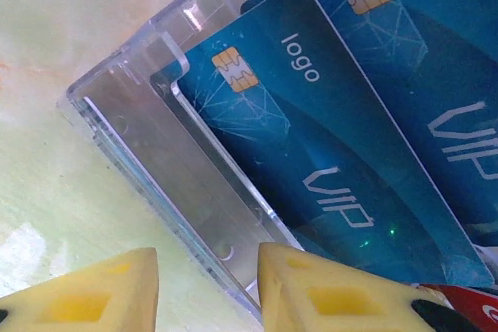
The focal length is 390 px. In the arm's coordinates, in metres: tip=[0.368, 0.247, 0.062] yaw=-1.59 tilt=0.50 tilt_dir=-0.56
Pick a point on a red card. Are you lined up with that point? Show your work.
Red card: pixel (473, 310)
Spot straight below the gripper: (168, 210)
Offset right in the picture ≈ 0.068 m
Offset up in the picture ≈ -0.017 m
Picture right, in the arm's axes = (cos(yaw), sin(yaw)) = (cos(-1.59), sin(-1.59)) = (-0.019, -1.000)
Picture up, in the arm's axes = (-sin(yaw), cos(yaw)) = (1.000, -0.019)
Move = offset right · picture right + offset up · picture up = 0.068 · (-0.019, -1.000) + (-0.017) · (1.000, -0.019) = (-0.018, -0.068) m
New position = tip + move = (0.368, 0.247) + (-0.018, -0.068) = (0.350, 0.179) m
Length of the move = √((-0.018)² + (-0.068)²) = 0.070 m
Lined up (within 0.02 m)? 0.070 ≥ 0.02, so no
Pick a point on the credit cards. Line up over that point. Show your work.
Credit cards: pixel (327, 160)
Spot straight below the gripper: (168, 210)
Offset right in the picture ≈ 0.031 m
Offset up in the picture ≈ 0.024 m
Picture right, in the arm's axes = (cos(yaw), sin(yaw)) = (cos(-1.59), sin(-1.59)) = (-0.019, -1.000)
Picture up, in the arm's axes = (-sin(yaw), cos(yaw)) = (1.000, -0.019)
Move = offset right · picture right + offset up · picture up = 0.031 · (-0.019, -1.000) + 0.024 · (1.000, -0.019) = (0.023, -0.031) m
New position = tip + move = (0.368, 0.247) + (0.023, -0.031) = (0.391, 0.216) m
Length of the move = √(0.023² + (-0.031)²) = 0.039 m
Lined up to begin with (within 0.02 m)? 0.039 ≥ 0.02, so no
